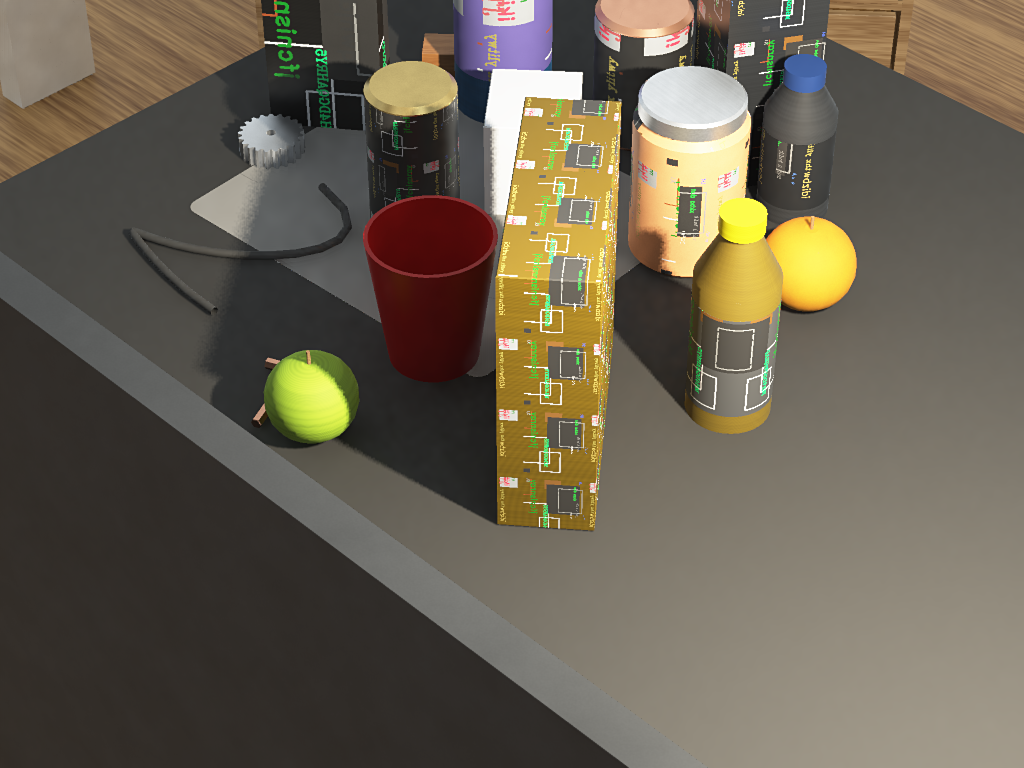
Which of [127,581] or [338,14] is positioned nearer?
[127,581]

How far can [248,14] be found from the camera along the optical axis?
3.36 meters

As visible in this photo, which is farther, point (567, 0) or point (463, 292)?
point (567, 0)

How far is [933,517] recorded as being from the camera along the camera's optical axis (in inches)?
56.84

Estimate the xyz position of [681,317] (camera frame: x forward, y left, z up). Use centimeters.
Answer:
(159.3, -11.9, 4.7)

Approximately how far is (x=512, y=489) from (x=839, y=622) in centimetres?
21.6

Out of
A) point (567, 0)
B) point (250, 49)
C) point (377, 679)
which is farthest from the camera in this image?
point (250, 49)

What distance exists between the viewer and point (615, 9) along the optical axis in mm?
1690

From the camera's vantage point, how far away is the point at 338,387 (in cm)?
146.5

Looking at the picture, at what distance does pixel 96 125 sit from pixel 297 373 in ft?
5.81

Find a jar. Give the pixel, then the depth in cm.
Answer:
(685, 164), 155.4 cm

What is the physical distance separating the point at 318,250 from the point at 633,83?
10.57 inches

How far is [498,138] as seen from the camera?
64.41 inches

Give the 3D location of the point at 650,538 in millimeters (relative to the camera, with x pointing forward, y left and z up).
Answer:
(1430, -87, -97)

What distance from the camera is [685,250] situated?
1.60 metres

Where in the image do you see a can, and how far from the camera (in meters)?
(411, 133), 1.582 meters

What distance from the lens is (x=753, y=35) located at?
1.62 m

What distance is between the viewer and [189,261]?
5.387ft

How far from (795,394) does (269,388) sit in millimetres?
353
